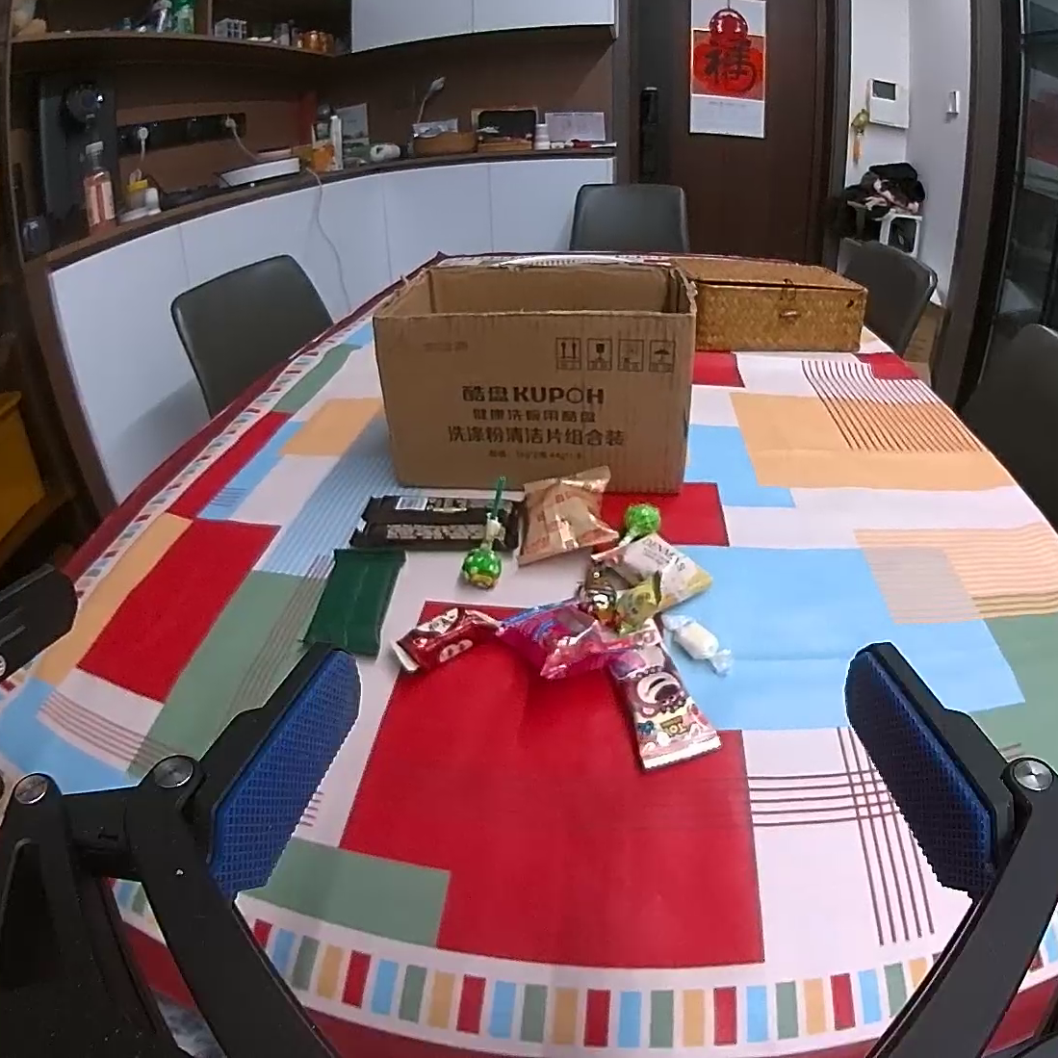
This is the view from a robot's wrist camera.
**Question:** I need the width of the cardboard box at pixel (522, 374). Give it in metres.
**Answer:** 0.224 metres

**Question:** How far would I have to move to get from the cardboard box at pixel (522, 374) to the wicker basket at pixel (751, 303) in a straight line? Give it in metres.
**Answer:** 0.420 metres

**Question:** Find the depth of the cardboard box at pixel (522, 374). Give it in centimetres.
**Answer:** 40.6 centimetres

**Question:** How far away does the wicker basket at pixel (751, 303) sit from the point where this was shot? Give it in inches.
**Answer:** 28.2 inches

